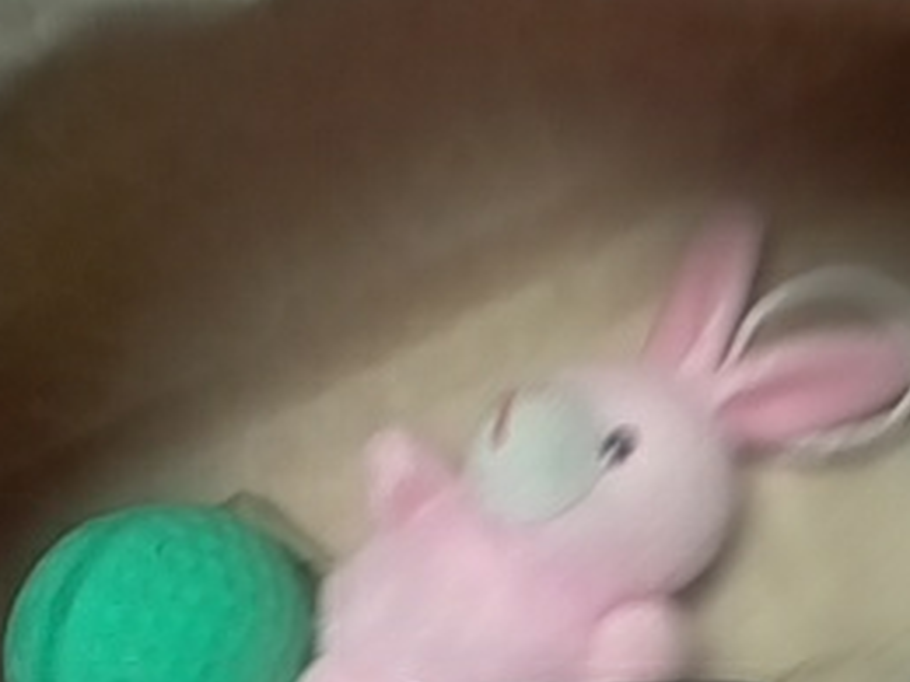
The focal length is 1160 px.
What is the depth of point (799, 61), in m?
0.180
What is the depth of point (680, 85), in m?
0.182
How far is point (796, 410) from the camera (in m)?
0.188
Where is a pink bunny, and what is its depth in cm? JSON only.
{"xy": [565, 522], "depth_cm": 15.9}
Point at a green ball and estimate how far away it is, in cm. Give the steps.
Pixel: (159, 624)
Endpoints: (6, 633), (317, 609)
Apparent size = sqrt((317 - 6)^2 + (633 - 609)^2) = 312 px
True size ≈ 4.3 cm
Distance = focal length * true size / apparent size = 1160 * 4.3 / 312 = 16.0 cm
